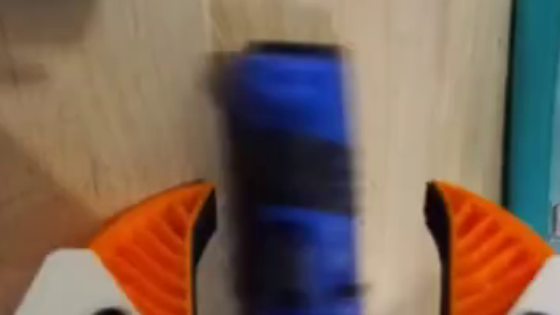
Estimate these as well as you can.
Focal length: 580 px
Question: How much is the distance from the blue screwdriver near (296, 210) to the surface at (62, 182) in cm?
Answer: About 7 centimetres

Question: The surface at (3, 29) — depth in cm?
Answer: About 15 centimetres

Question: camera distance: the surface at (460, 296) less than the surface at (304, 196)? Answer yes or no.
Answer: Yes

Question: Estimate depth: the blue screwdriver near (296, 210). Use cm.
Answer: About 19 centimetres

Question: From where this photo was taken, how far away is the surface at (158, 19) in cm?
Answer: About 17 centimetres

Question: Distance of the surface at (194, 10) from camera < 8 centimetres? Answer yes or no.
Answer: No

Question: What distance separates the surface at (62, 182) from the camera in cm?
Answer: About 17 centimetres

